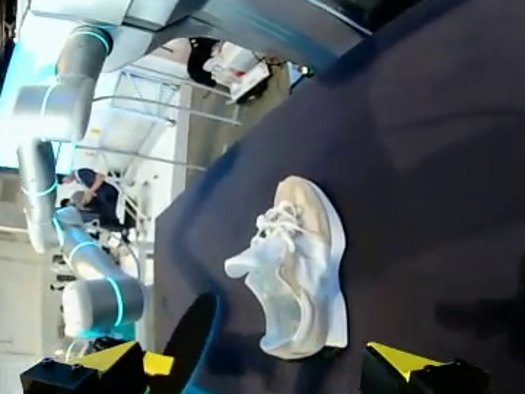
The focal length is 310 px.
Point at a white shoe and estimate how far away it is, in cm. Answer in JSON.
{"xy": [290, 264], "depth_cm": 40.7}
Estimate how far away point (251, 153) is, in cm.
70.6
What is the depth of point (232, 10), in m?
0.640
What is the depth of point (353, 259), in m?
0.439
